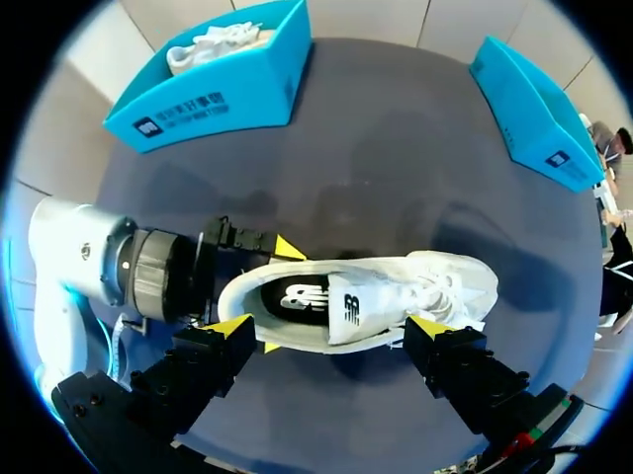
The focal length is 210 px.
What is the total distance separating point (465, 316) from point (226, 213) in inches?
12.10

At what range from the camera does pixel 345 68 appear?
295 mm

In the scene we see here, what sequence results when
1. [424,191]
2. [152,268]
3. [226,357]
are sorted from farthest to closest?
[424,191]
[152,268]
[226,357]

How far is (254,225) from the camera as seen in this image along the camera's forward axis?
253mm

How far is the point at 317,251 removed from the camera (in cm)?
24.6

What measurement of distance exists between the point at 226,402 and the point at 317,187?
1.139ft

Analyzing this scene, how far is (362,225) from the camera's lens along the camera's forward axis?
24.9 centimetres

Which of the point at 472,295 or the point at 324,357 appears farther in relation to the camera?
the point at 324,357

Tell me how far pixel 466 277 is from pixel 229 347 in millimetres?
207

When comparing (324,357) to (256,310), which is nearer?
(256,310)

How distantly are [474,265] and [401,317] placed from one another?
112 millimetres

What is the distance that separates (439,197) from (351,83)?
0.814 ft

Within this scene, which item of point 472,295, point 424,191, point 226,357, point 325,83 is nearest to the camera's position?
point 226,357

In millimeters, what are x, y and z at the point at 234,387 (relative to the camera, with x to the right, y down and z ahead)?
(-136, 207, 222)

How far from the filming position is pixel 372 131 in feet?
0.88

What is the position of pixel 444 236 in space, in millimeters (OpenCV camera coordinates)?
(150, -9, 245)

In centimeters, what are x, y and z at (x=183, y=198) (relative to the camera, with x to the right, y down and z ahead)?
(-23.1, -7.0, 26.4)

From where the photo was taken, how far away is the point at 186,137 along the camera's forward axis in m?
0.28

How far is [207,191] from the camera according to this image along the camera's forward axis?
264mm

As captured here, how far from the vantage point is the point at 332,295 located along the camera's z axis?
137 millimetres

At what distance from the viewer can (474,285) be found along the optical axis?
0.17 meters

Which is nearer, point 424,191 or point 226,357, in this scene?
point 226,357

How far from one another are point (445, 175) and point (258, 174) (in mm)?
265
